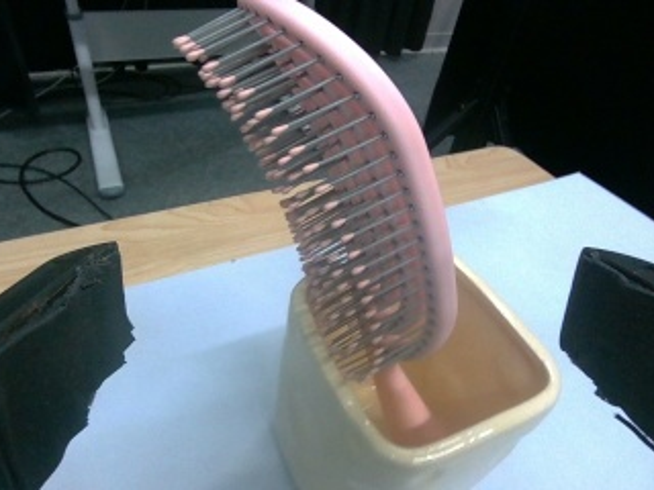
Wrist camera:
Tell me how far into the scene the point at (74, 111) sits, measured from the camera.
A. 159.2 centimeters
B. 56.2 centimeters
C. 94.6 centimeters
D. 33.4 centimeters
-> A
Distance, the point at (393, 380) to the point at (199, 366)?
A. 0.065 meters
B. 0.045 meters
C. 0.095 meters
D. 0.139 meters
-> D
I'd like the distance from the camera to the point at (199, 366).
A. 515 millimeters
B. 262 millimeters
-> B
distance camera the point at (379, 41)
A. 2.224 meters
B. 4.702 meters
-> A
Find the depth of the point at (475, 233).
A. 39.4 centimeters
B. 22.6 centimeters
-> A
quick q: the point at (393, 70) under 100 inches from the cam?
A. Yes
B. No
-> A
